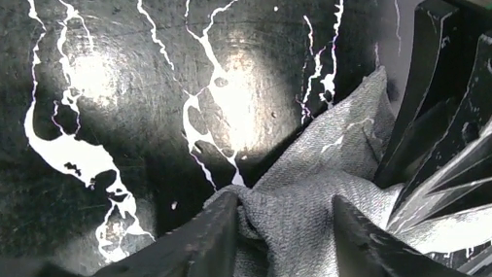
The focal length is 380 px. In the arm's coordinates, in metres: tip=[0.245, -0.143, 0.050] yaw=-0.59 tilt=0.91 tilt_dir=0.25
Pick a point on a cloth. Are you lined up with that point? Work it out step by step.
Cloth: pixel (286, 244)
Spot straight below the gripper: (274, 197)
Error right in the image ≈ -0.004 m
Error up in the image ≈ -0.014 m
Image right, in the arm's axes = (cos(yaw), sin(yaw)) = (cos(-0.59), sin(-0.59)) = (0.831, -0.556)
Image up, in the arm's axes = (-sin(yaw), cos(yaw)) = (0.556, 0.831)
Move = error right × image right + error up × image up = -0.004 × (0.831, -0.556) + (-0.014) × (0.556, 0.831) = (-0.011, -0.009) m
New position = tip + move = (0.245, -0.143) + (-0.011, -0.009) = (0.234, -0.152) m
Distance to move = √((-0.011)² + (-0.009)²) = 0.014 m
Lined up (within 0.02 m)? 0.014 < 0.02, so yes
